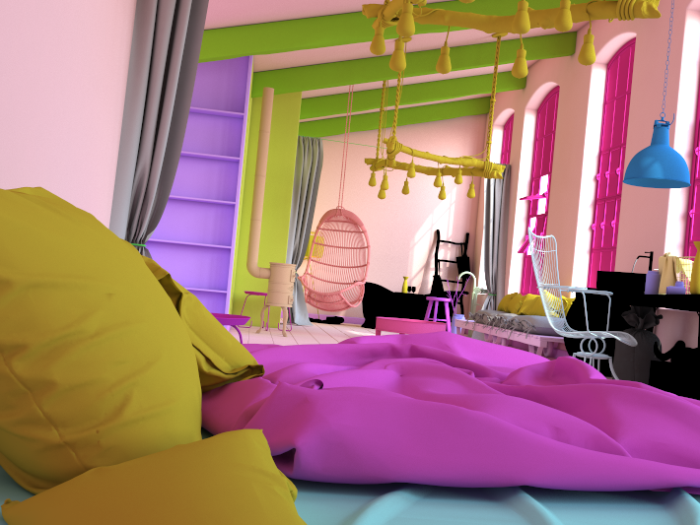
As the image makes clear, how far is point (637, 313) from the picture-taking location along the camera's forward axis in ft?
24.5

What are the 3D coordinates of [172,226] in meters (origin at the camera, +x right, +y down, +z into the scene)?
(-1.89, -0.39, 9.45)

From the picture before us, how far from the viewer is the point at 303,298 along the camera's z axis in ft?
42.1

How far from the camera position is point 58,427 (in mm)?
1541

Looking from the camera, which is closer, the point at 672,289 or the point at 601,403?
the point at 601,403

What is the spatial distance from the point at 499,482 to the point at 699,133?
7.06 metres

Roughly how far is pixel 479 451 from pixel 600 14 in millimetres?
3818

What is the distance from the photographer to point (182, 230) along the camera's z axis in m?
9.45

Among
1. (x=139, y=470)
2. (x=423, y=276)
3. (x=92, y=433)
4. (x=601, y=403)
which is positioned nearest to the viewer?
(x=139, y=470)

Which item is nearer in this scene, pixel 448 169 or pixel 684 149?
pixel 684 149

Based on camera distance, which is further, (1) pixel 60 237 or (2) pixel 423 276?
(2) pixel 423 276

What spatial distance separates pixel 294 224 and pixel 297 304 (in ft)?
3.88

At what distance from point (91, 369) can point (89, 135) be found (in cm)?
245

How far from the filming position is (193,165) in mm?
9480

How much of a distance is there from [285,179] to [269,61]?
6.08 ft

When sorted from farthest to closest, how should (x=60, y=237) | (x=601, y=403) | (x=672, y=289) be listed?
(x=672, y=289), (x=601, y=403), (x=60, y=237)

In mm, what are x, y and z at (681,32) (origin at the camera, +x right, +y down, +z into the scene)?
(3116, -2158, 8102)

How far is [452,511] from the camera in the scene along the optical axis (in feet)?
5.58

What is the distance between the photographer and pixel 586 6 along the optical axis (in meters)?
5.01

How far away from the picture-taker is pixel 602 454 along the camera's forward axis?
1.86m

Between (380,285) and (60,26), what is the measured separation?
471 inches

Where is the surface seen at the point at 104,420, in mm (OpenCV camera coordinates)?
(-432, 278, 1559)

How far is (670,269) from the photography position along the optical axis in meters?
6.89
